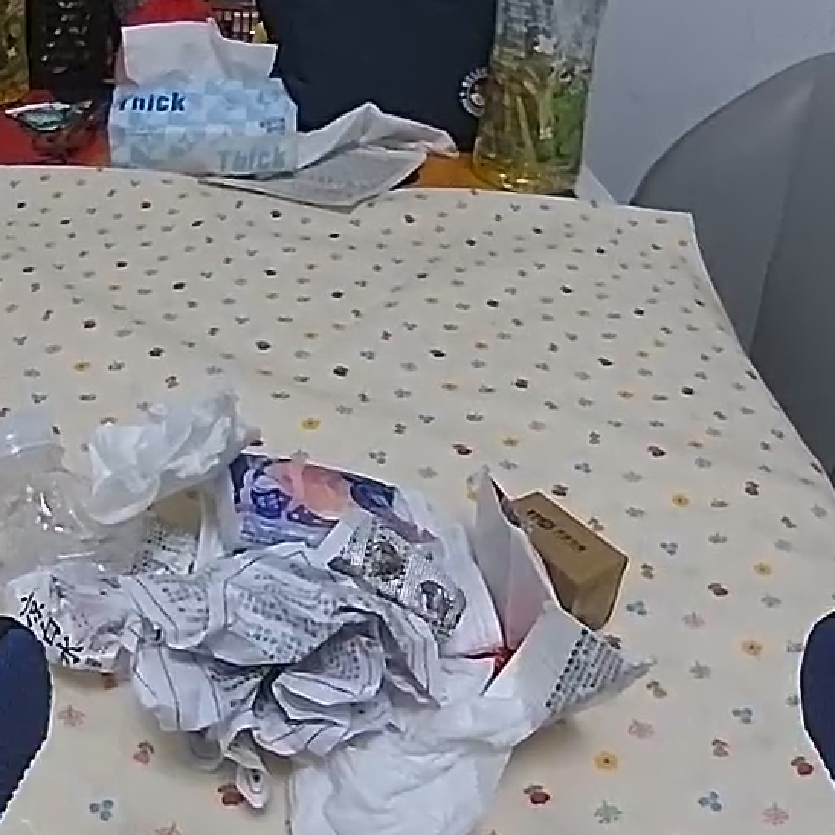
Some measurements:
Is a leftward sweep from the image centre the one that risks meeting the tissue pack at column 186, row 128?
Yes
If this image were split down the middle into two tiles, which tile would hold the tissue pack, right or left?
Left
